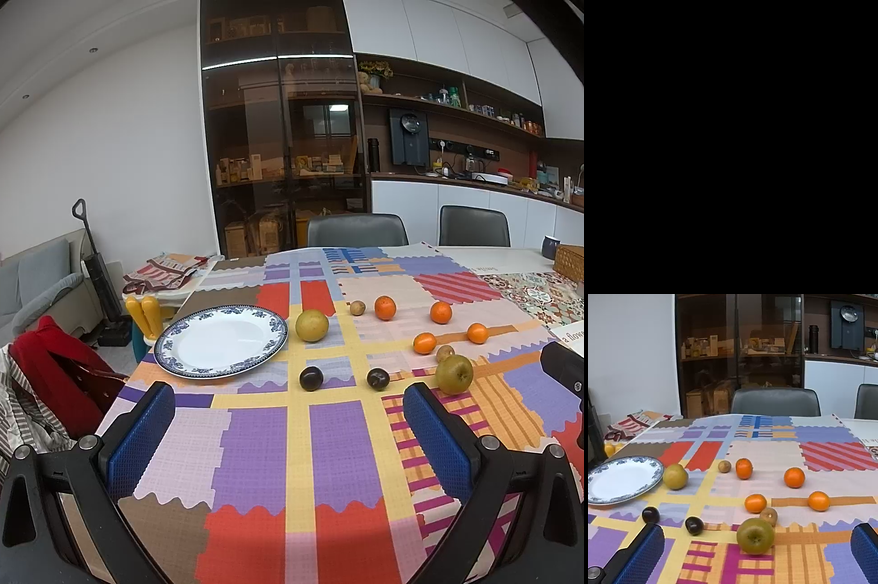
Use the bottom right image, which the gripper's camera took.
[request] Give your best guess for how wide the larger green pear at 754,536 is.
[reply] About 4.8 centimetres.
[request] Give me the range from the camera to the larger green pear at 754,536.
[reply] 26.6 centimetres, roughly.
